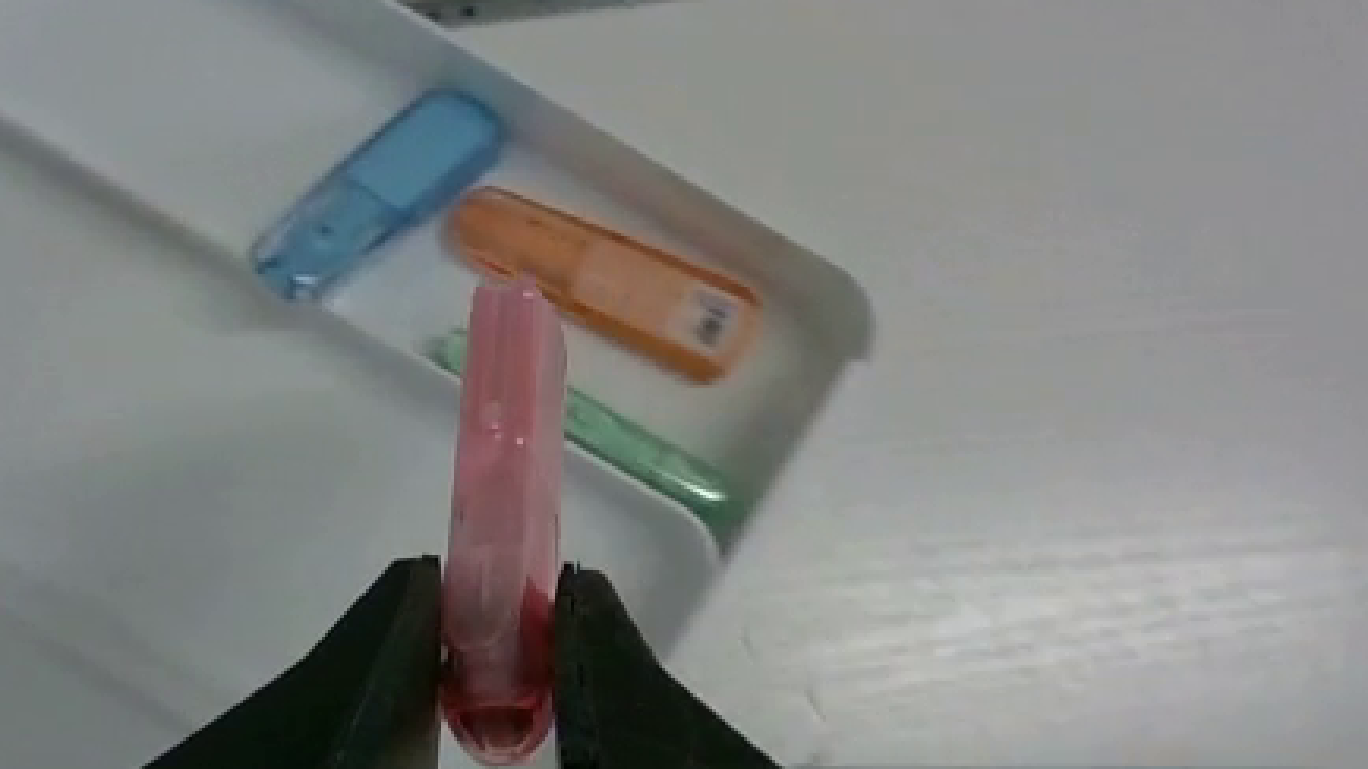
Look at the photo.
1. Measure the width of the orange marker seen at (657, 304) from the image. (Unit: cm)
2.5 cm
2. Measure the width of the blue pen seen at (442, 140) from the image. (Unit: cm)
2.4 cm
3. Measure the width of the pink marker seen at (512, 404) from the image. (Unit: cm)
1.3 cm
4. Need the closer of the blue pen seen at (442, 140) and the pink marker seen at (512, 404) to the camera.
The pink marker
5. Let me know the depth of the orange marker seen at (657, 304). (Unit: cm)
32.3 cm
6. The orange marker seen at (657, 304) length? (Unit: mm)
86 mm
